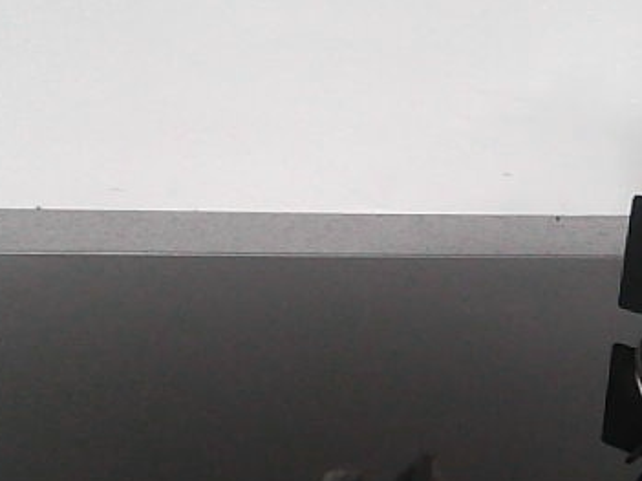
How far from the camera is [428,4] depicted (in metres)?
0.527

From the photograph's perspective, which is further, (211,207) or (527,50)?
(211,207)

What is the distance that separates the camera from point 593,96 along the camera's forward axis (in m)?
0.543

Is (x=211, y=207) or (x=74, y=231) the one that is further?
(x=211, y=207)

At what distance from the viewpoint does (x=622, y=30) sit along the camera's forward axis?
0.530m

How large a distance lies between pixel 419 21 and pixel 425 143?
0.073 meters

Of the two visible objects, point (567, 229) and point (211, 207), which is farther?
point (211, 207)

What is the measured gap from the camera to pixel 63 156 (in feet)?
1.844

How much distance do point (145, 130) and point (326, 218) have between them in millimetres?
120

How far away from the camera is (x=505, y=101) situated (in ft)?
1.789

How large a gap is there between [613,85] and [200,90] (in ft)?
0.814

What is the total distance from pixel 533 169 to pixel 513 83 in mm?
56

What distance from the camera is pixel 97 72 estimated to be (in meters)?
0.544

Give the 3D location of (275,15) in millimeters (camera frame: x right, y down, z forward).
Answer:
(-26, -129, 531)

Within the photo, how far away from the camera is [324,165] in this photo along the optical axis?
562 millimetres

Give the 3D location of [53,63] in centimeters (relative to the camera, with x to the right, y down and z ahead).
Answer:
(-15.4, -10.2, 54.2)

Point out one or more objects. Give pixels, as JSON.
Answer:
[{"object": "glossy black glass hob", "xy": [275, 374]}]

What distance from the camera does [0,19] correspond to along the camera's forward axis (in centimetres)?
53.4
